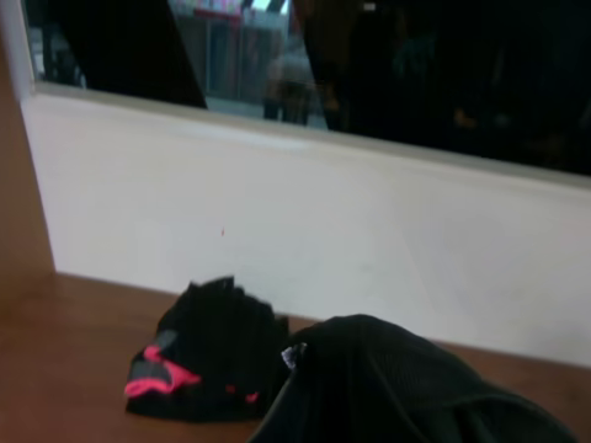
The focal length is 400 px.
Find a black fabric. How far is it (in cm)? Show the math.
Pixel: (227, 343)
Edge pixels: (195, 421), (244, 294)
Apparent span = √((244 − 195)² + (421 − 294)²) = 136 px
Actual span ≈ 20.8 cm
Distance from the camera = focal length × actual span ÷ apparent span = 400 × 20.8 ÷ 136 = 61.2 cm
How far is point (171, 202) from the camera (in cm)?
73.3
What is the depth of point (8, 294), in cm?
71.9
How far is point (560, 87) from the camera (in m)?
0.647
